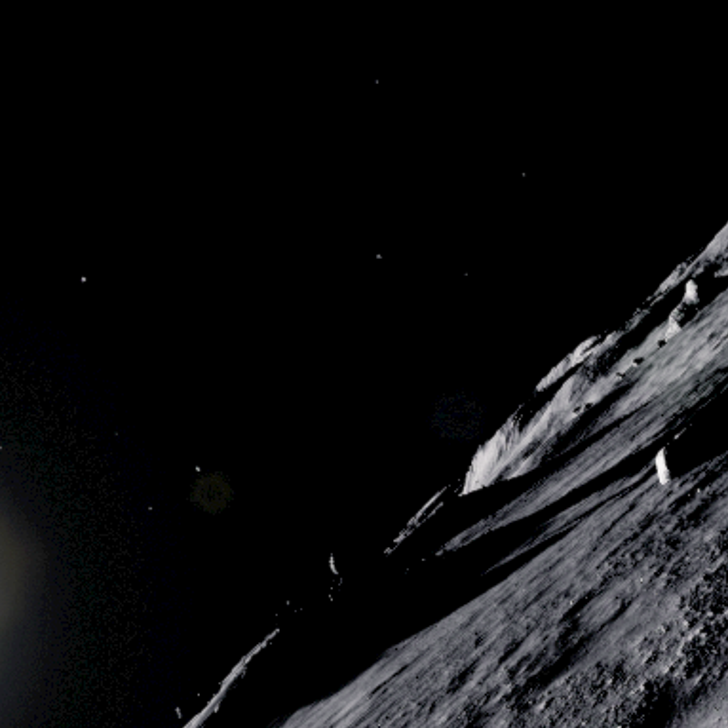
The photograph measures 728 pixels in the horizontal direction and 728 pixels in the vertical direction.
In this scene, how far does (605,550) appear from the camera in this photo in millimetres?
10593

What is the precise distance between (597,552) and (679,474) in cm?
294

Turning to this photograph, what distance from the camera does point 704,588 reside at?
20.2 feet

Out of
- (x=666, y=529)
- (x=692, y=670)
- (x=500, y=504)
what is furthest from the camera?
(x=500, y=504)

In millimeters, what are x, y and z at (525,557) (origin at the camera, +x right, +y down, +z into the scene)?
(4261, 5252, 15839)

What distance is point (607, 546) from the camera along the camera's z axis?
10.8 metres

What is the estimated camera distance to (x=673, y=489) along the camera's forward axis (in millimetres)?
11675

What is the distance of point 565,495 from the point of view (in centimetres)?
2440

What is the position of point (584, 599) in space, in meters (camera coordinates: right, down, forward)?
(3.16, 3.45, 8.57)

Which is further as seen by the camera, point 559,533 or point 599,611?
point 559,533

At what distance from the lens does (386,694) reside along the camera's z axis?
37.6ft

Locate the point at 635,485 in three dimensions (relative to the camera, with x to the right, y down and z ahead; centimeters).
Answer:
(658, 311, 1506)

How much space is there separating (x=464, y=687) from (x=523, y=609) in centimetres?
256

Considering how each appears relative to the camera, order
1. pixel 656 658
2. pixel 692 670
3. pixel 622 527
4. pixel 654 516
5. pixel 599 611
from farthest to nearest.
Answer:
pixel 622 527 > pixel 654 516 > pixel 599 611 > pixel 656 658 > pixel 692 670

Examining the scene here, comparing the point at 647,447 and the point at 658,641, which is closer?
the point at 658,641

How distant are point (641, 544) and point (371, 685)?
7507 millimetres

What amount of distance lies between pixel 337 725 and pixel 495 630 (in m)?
4.34

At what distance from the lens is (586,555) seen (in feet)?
36.7

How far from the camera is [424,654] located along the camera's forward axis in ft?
41.5

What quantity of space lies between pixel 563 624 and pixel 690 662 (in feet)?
11.3

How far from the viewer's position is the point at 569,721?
5.26 m

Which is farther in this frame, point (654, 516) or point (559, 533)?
point (559, 533)

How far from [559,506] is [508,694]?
15.8 m
